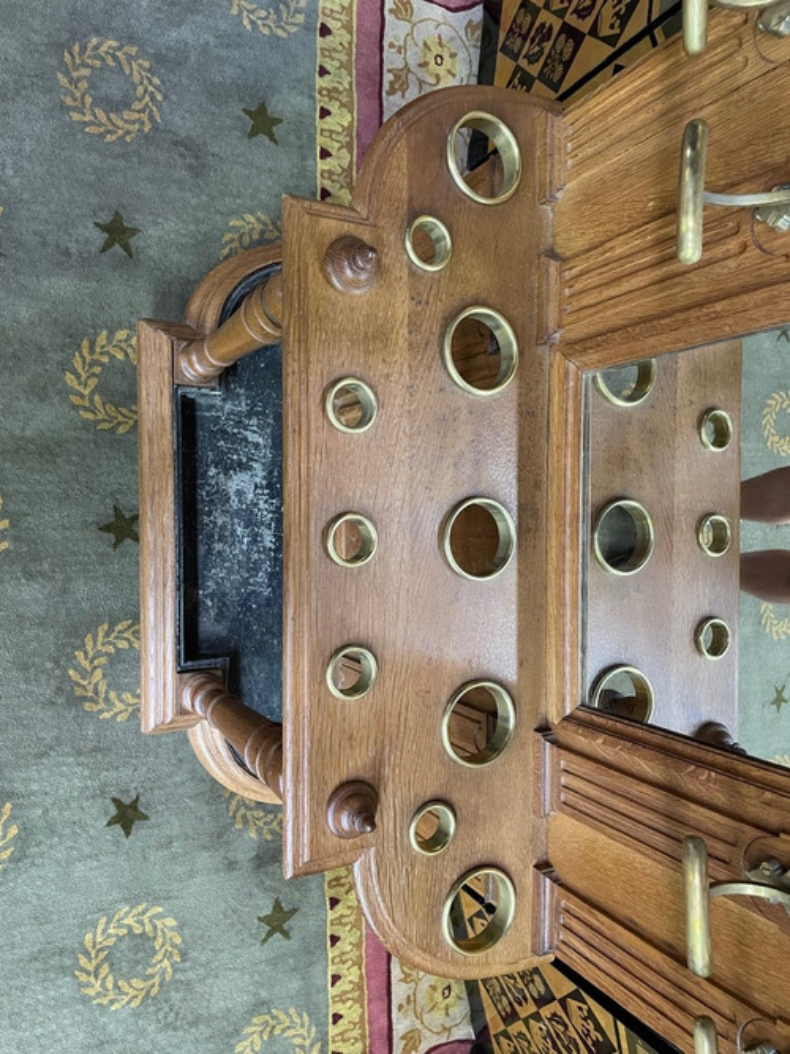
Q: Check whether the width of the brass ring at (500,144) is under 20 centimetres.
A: Yes.
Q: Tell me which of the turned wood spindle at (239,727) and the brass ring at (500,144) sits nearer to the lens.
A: I'd say the brass ring.
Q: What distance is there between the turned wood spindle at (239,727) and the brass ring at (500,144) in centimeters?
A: I get 75.7 centimetres.
